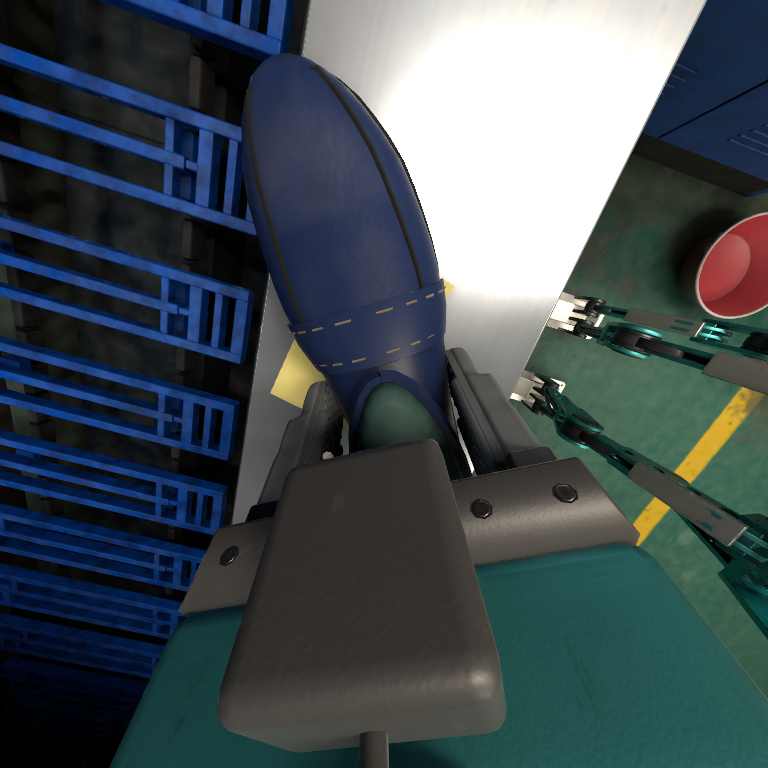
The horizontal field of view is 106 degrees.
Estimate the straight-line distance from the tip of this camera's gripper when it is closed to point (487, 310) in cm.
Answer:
8.6

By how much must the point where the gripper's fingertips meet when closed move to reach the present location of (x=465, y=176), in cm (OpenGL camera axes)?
(4.3, 11.8, -0.5)

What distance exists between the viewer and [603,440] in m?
0.566

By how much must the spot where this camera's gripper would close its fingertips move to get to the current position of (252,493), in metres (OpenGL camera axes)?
(-0.115, -0.091, -0.086)

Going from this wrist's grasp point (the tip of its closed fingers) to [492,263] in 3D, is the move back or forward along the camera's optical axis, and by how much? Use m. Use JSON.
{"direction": "forward", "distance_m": 0.020}

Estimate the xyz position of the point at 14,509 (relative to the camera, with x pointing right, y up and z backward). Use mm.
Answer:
(-566, -192, -442)

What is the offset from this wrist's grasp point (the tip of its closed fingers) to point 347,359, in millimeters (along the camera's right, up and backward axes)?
(-19, 12, 39)

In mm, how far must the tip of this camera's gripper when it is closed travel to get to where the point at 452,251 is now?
93

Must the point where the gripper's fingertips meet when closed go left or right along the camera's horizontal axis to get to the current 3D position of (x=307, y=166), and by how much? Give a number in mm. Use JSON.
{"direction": "left", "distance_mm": 34}

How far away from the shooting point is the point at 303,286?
0.410 ft

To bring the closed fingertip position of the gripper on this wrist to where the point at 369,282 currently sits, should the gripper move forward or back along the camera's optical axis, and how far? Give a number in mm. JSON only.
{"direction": "back", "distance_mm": 37}

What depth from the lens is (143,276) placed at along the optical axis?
0.443 metres

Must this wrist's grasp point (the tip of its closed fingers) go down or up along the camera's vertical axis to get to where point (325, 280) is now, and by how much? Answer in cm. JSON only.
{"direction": "up", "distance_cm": 4.5}

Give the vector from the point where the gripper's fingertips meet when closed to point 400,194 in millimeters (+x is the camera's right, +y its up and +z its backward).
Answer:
(4, 83, 34)

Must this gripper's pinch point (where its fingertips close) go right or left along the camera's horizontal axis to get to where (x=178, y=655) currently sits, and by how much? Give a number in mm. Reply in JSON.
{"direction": "left", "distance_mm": 42}

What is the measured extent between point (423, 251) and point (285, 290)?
6.4 cm

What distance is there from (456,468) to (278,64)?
17.2cm

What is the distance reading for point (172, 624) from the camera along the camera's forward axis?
51.5 cm

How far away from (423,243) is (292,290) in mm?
62

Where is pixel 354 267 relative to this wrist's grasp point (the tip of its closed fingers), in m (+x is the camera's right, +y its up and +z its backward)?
(-0.016, 0.050, 0.037)
